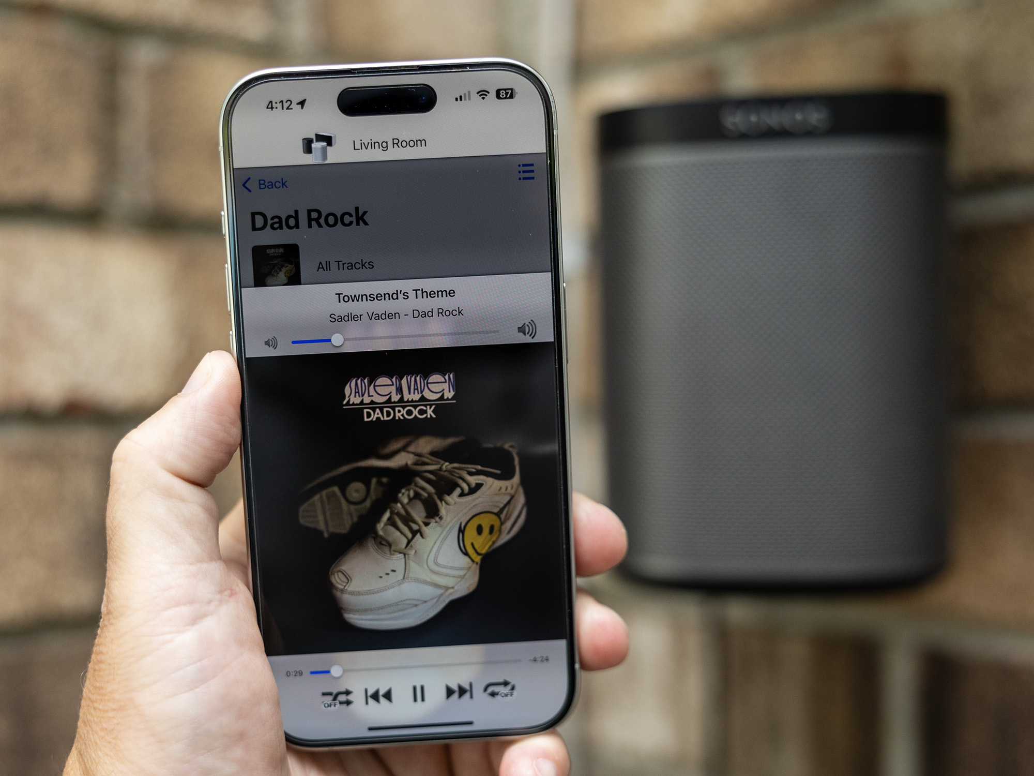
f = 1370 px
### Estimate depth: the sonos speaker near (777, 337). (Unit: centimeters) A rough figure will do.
About 39 cm.

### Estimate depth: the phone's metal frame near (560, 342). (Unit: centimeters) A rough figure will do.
About 35 cm.

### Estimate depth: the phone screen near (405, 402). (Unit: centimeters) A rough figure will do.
About 35 cm.

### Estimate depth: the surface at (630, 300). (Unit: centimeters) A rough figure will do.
About 41 cm.

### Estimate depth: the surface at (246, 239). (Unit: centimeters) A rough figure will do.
About 35 cm.

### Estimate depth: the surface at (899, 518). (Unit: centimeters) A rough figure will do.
About 39 cm.

